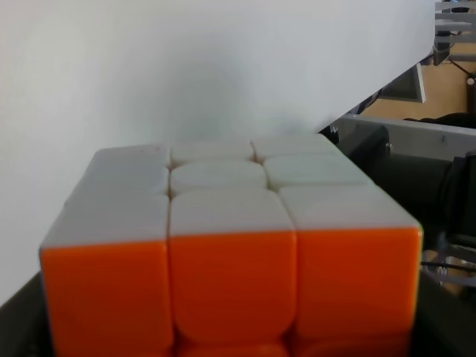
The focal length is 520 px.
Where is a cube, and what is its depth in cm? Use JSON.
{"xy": [359, 242], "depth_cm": 7.2}
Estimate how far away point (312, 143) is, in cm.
11.4
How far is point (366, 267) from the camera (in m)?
0.07
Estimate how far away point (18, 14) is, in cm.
32.0
